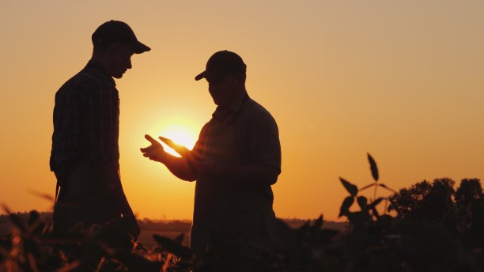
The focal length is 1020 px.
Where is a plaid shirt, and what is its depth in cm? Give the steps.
Position in the image: (86, 119)
Opposite edges: (77, 159), (96, 62)
Span in pixels = √((96 - 77)² + (159 - 62)²) = 99 px
Actual span ≈ 43.2 cm
Distance = focal length · actual span / span in pixels = 1020 · 43.2 / 99 = 445.1 cm
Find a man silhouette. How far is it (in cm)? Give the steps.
Position in the image: (92, 135)
Opposite edges: (85, 225), (108, 21)
Span in pixels = √((108 - 85)² + (225 - 21)²) = 205 px
Actual span ≈ 89.4 cm
Distance = focal length · actual span / span in pixels = 1020 · 89.4 / 205 = 444.8 cm
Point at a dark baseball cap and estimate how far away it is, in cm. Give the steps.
Position in the image: (117, 35)
Opposite edges: (96, 30), (150, 48)
Span in pixels = √((150 - 96)² + (48 - 30)²) = 57 px
Actual span ≈ 26.5 cm
Distance = focal length · actual span / span in pixels = 1020 · 26.5 / 57 = 474.2 cm
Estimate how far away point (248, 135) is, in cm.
465.1
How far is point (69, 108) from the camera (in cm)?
448.6
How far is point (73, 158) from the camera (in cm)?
441.0
